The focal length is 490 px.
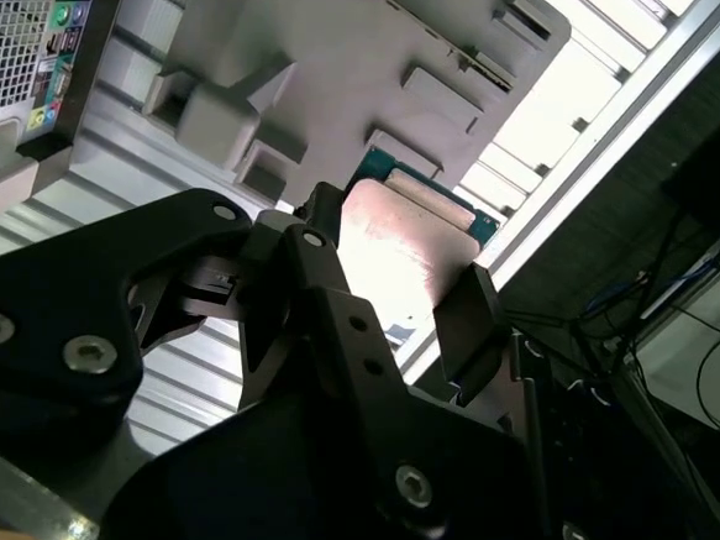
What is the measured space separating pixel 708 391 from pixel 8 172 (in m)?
1.672

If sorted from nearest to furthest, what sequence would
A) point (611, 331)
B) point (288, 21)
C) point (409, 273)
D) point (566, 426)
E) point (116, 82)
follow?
point (566, 426)
point (409, 273)
point (288, 21)
point (116, 82)
point (611, 331)

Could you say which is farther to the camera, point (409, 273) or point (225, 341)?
point (225, 341)

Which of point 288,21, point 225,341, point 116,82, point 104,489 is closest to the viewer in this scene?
point 104,489

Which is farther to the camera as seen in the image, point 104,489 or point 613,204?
point 613,204

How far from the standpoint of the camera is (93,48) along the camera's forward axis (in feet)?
1.037

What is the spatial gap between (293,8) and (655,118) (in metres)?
0.258

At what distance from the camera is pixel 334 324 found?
85 millimetres

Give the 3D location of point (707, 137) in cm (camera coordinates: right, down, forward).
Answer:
(82.6, -31.4, 114.6)

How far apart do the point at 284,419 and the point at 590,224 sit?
4.439 feet

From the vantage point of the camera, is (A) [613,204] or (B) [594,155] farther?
(A) [613,204]

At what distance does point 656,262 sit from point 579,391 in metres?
1.296

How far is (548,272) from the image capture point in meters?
1.345

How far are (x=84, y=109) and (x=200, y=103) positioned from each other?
0.610ft

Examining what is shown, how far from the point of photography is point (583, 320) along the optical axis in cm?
129.9

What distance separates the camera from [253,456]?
0.217 feet

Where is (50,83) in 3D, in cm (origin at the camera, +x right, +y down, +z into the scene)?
(-19.6, -11.8, 30.8)

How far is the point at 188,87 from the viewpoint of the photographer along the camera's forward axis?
0.329 m

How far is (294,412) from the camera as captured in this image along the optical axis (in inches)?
2.99

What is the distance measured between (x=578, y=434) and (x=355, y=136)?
29.0cm

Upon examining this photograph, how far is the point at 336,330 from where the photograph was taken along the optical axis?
8.4 centimetres

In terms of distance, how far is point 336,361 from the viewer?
0.259ft

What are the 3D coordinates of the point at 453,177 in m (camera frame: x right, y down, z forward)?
(0.069, -0.068, 0.361)
